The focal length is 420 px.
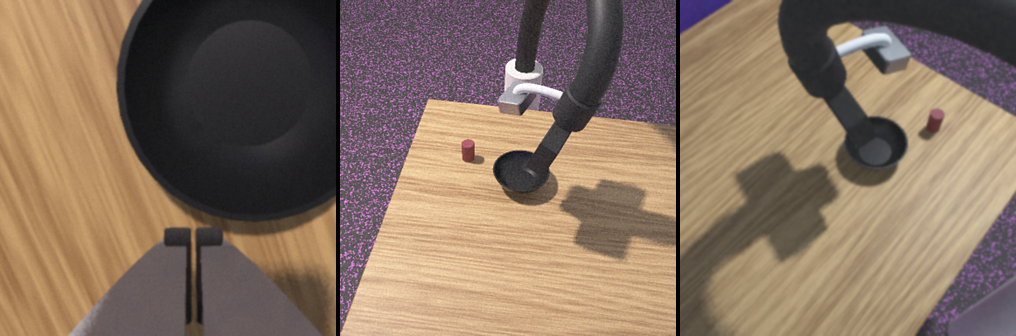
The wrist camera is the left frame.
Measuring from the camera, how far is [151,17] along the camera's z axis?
157 millimetres

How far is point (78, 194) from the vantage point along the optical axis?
0.673ft

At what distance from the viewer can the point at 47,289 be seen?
0.22 metres

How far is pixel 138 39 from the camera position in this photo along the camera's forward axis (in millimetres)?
158

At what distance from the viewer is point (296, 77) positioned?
179 mm

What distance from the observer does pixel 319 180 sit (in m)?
0.17

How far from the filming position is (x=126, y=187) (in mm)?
202
